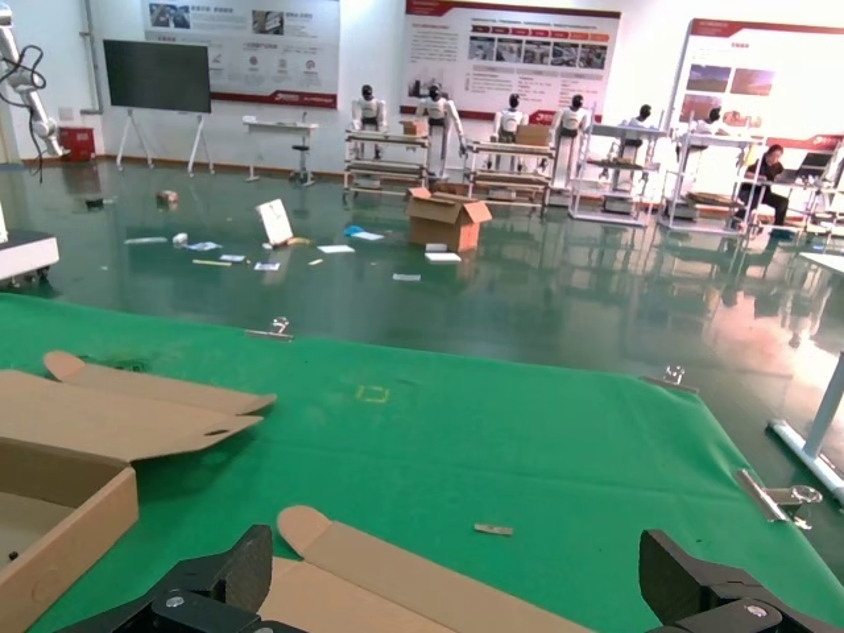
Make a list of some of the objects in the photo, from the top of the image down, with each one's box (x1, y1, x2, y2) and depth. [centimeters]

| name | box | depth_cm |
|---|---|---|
| black display screen | [103, 40, 211, 112] | 629.8 |
| white desk | [243, 116, 319, 182] | 649.5 |
| red box | [58, 127, 95, 162] | 663.8 |
| open cardboard box | [406, 187, 492, 252] | 426.3 |
| white desk | [769, 253, 844, 505] | 199.1 |
| open cardboard box | [0, 352, 276, 633] | 43.5 |
| metal binder clip | [735, 469, 823, 530] | 50.0 |
| open cardboard box | [260, 506, 588, 633] | 38.2 |

